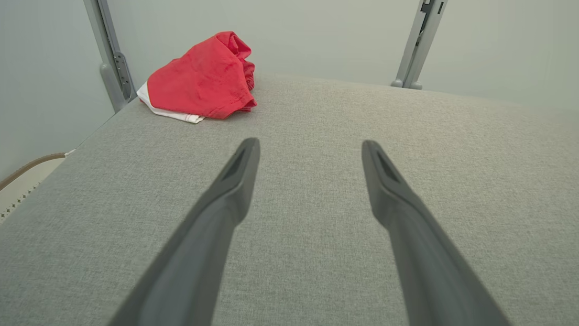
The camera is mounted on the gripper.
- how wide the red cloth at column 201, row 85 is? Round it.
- ~6 inches
